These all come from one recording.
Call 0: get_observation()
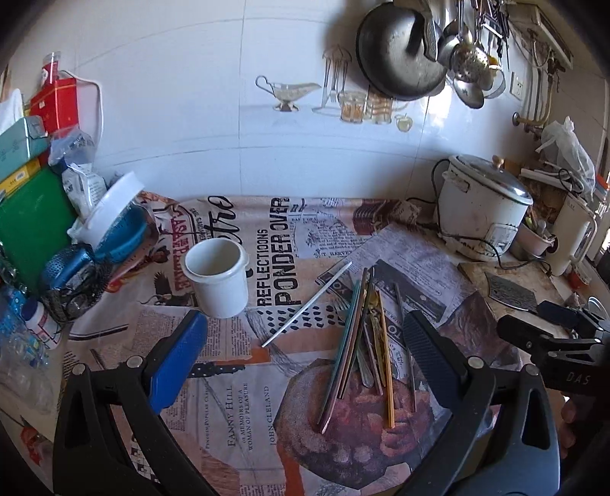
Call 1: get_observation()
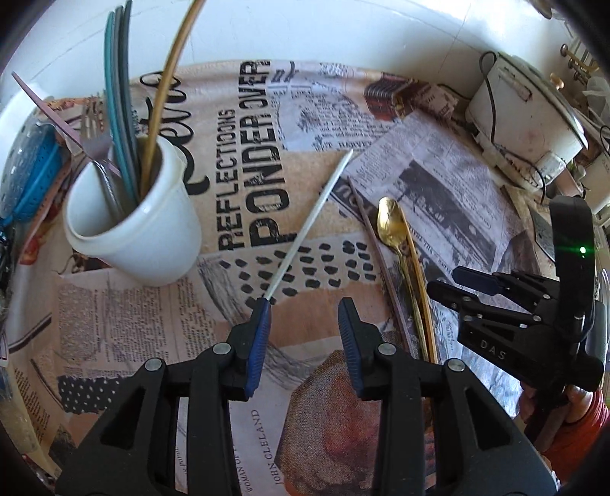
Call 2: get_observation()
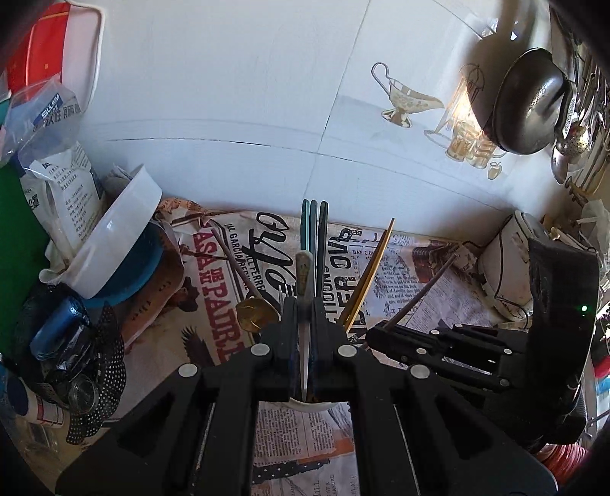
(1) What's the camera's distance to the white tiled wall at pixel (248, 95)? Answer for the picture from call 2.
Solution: roughly 24.2 cm
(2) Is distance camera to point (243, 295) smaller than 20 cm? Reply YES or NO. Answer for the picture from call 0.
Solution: NO
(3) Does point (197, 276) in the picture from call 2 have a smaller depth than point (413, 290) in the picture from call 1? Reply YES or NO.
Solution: NO
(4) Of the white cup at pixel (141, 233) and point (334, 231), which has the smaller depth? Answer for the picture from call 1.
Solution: the white cup at pixel (141, 233)
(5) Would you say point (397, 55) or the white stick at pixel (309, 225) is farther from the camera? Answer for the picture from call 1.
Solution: point (397, 55)
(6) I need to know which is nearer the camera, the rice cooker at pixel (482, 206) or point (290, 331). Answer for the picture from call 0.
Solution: point (290, 331)
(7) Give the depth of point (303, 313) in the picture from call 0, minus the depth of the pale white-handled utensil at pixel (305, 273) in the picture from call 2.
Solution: 23.4 cm
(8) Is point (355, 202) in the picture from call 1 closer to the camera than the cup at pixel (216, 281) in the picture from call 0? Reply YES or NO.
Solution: YES
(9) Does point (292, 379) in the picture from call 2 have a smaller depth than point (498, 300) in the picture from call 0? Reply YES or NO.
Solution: YES
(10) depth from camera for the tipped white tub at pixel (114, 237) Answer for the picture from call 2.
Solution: roughly 16.9 cm
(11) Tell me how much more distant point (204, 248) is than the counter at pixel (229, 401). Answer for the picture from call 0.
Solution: roughly 9.3 cm
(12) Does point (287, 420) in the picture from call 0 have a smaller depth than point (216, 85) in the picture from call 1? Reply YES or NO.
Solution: YES
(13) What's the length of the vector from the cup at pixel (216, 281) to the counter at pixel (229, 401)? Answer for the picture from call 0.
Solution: roughly 15.3 cm
